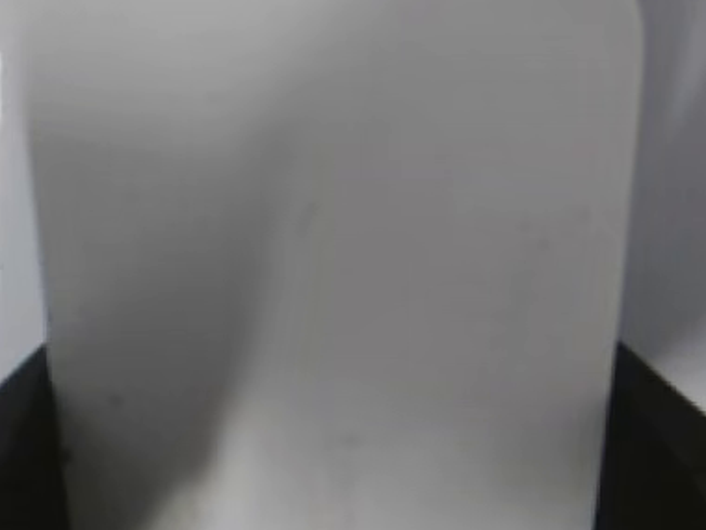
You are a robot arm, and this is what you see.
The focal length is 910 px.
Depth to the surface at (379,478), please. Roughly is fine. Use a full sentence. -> Seen from the camera, the surface at (379,478) lies at a depth of 4 inches.
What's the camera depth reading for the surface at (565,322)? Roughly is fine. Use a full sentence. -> Measured from the camera, the surface at (565,322) is 4 inches away.
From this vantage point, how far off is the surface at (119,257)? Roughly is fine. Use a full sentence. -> In this image, the depth of the surface at (119,257) is roughly 4 inches.
